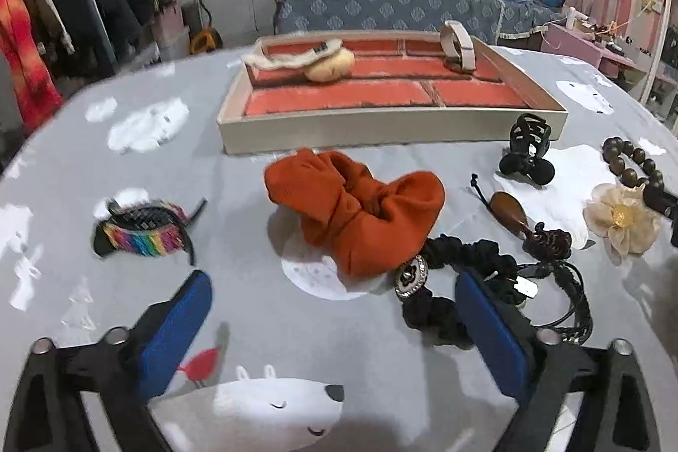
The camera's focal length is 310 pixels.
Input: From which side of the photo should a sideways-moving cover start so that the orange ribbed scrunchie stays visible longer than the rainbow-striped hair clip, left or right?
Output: left
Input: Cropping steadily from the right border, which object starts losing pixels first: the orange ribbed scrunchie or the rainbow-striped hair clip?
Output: the orange ribbed scrunchie
